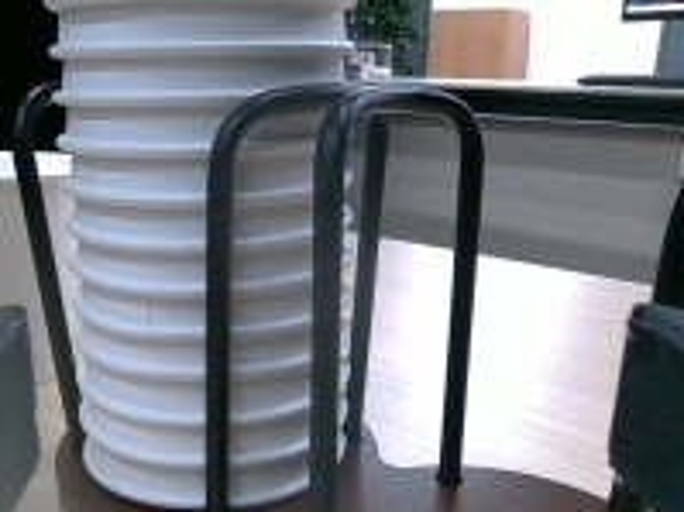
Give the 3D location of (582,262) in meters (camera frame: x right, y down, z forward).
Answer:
(0.476, 0.016, 1.562)

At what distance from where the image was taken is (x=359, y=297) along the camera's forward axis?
238 mm

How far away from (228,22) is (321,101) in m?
0.029

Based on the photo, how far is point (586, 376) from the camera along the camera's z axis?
35.1 centimetres

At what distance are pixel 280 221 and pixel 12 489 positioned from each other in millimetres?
116

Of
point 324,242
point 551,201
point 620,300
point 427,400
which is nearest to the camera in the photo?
point 324,242

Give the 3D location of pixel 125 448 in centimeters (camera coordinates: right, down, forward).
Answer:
(-6.2, 5.5, 20.6)

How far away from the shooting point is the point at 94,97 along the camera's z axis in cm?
18.6

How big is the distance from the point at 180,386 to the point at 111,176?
0.192 ft

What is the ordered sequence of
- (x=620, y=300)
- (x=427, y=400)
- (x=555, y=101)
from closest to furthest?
(x=427, y=400), (x=620, y=300), (x=555, y=101)

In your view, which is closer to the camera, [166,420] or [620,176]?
[166,420]

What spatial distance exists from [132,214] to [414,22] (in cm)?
499.5

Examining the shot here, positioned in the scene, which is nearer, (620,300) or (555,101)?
(620,300)

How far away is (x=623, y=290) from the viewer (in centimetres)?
48.8

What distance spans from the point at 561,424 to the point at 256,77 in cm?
19.5

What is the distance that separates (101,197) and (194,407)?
0.202 feet

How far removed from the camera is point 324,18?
195 mm

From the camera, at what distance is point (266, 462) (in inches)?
8.20

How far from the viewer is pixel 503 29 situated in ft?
15.054

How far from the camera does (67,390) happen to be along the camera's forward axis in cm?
23.4

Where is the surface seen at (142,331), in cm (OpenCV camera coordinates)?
(-5.3, 2.0, 19.4)

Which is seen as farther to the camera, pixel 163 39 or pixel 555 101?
pixel 555 101

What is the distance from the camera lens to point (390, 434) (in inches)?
11.27
